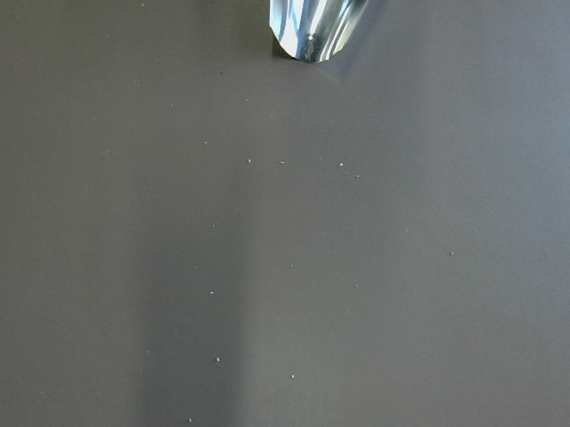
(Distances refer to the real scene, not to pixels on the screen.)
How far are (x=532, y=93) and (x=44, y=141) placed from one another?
1.422 ft

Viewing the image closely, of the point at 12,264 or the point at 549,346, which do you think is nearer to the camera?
the point at 549,346

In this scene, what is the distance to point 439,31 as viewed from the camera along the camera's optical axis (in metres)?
0.36

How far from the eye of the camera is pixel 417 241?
0.35 meters

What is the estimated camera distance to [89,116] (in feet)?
1.22

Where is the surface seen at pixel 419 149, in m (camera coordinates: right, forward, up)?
(0.116, 0.357, 0.054)

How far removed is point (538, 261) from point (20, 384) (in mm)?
464

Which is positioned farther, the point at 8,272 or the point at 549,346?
the point at 8,272

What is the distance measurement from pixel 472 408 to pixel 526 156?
0.22 meters

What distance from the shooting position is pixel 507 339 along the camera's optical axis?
1.142 feet

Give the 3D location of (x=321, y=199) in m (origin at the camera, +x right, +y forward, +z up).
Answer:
(0.030, 0.359, 0.011)

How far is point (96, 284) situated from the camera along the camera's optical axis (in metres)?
0.36

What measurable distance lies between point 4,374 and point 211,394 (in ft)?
0.62

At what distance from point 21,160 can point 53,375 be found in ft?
0.64

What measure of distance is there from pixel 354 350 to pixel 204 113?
24.5cm

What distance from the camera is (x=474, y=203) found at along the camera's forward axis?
0.35 metres

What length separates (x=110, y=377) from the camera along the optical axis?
0.36 meters

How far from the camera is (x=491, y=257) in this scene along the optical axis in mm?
351

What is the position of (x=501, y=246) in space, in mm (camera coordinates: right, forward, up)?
(184, 351, -30)

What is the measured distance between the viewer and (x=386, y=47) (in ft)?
1.19
